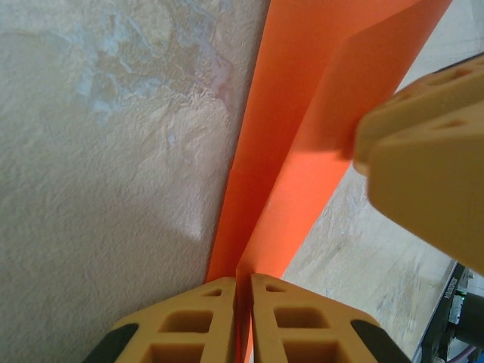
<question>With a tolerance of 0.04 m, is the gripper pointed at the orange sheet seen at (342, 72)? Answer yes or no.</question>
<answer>no</answer>
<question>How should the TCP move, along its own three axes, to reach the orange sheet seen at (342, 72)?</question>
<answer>right 0.027 m, then up 0.063 m, then forward 0.015 m</answer>
